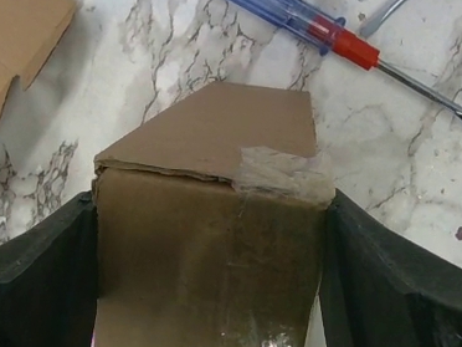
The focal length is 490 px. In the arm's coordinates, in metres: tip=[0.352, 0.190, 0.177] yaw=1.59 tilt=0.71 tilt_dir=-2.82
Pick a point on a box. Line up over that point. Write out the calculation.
Box: at (214, 194)
Going straight down, the gripper lands at: (214, 203)
Gap right in the picture ≈ 0.007 m
Gap up in the picture ≈ 0.010 m
Picture right, in the arm's axes = (cos(yaw), sin(yaw)) = (cos(1.59), sin(1.59)) = (-0.019, 1.000)
Picture up, in the arm's axes = (-sin(yaw), cos(yaw)) = (-1.000, -0.019)
Move = gap right × picture right + gap up × picture up = 0.007 × (-0.019, 1.000) + 0.010 × (-1.000, -0.019) = (-0.010, 0.007) m
Target = tip + move = (0.352, 0.190) + (-0.010, 0.007) = (0.342, 0.197) m
Length of the move = √((-0.010)² + 0.007²) = 0.012 m
Lined up before the move (within 0.02 m)? 0.012 < 0.02, so yes
